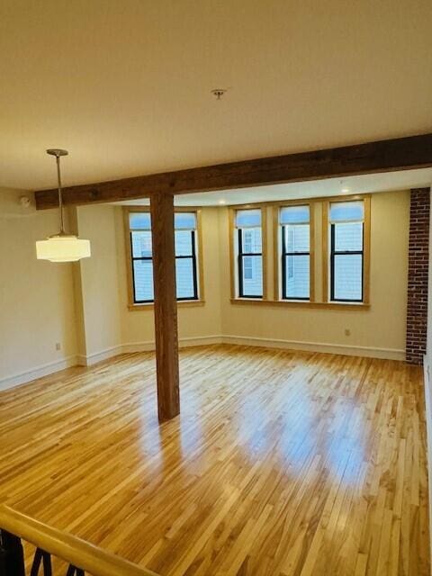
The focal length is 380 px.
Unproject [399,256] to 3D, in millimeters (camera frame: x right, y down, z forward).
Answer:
(2817, -478, 5797)

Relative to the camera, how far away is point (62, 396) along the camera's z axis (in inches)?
188

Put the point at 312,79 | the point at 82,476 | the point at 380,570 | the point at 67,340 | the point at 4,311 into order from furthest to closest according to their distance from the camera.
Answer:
the point at 67,340, the point at 4,311, the point at 82,476, the point at 380,570, the point at 312,79

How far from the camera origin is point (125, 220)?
6492 millimetres

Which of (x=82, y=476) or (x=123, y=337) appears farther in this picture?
(x=123, y=337)

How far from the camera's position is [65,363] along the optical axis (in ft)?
19.4

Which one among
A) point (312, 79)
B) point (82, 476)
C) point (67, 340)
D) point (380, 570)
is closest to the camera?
point (312, 79)

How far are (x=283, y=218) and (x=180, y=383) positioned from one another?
11.0ft

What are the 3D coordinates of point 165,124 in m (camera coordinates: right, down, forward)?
(-0.32, -1.04, 2.40)

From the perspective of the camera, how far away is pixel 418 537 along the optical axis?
2332 millimetres

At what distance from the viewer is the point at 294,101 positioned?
2062 millimetres

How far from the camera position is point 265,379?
17.3 ft

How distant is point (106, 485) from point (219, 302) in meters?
4.56

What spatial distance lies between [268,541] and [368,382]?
3165mm

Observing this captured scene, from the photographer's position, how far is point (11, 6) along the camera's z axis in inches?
46.9

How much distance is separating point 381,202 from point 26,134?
199 inches

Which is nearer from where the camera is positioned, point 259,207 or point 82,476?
point 82,476

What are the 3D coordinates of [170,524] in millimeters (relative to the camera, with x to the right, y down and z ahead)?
(-301, 1566, 2498)

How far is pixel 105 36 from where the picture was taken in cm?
138

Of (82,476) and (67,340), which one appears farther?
(67,340)

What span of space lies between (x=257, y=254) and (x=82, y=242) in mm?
4311

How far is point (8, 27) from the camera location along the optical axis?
4.27ft

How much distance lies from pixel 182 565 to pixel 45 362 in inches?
164
